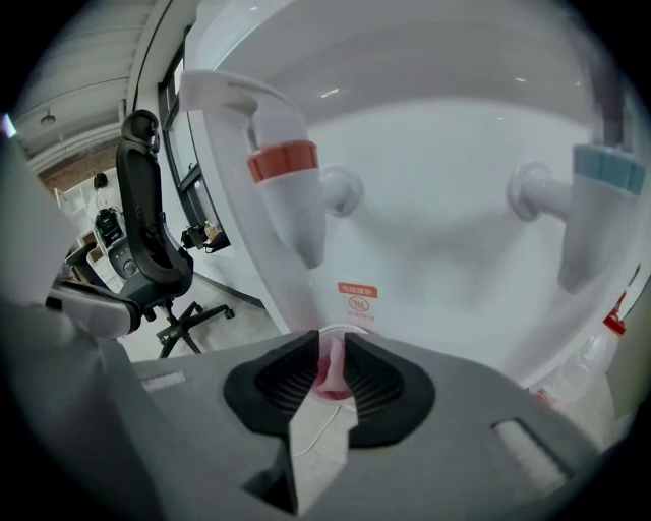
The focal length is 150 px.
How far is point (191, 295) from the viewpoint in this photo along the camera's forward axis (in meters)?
1.204

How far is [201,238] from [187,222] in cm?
75.0

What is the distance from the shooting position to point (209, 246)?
38.89 inches

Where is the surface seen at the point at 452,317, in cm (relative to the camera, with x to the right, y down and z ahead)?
(9.4, 4.6, 9.4)

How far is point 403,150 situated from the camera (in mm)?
63

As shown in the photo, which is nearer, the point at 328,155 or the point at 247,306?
the point at 328,155

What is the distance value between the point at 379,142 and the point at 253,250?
11.2 cm

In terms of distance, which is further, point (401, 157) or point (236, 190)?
point (236, 190)

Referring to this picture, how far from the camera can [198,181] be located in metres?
1.229

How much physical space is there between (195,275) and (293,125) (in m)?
2.138

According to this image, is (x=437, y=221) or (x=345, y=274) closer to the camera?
(x=437, y=221)

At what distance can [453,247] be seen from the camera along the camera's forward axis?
74 millimetres

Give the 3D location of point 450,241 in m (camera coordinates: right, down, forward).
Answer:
(0.069, -0.009, 0.074)

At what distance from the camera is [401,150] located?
0.063 meters

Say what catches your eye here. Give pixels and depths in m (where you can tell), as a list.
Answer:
- red tap (286, 162): 0.042 m
- cup (332, 368)
- office chair (151, 240)
- blue tap (602, 171)

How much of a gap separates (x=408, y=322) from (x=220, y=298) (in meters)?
1.425

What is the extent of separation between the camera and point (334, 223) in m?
0.104

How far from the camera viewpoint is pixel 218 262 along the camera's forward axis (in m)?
0.940
